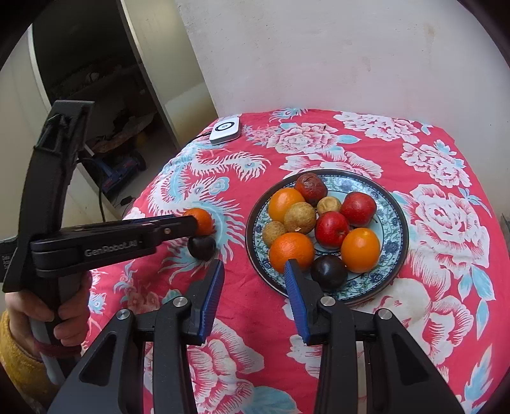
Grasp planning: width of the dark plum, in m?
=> 0.027 m
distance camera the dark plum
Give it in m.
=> 0.176 m
